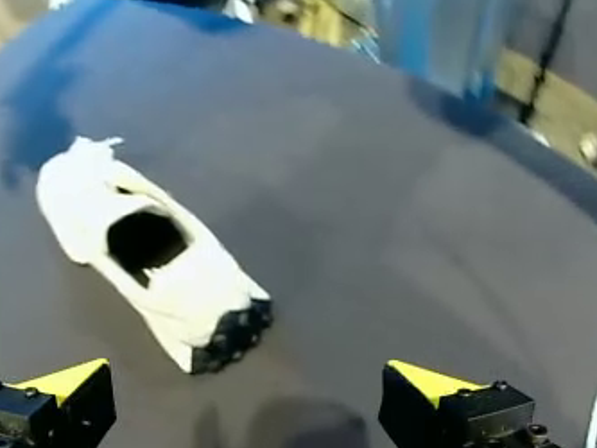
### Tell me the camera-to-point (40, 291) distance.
32 centimeters

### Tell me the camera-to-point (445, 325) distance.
29 centimeters

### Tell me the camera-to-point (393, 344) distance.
29 centimeters

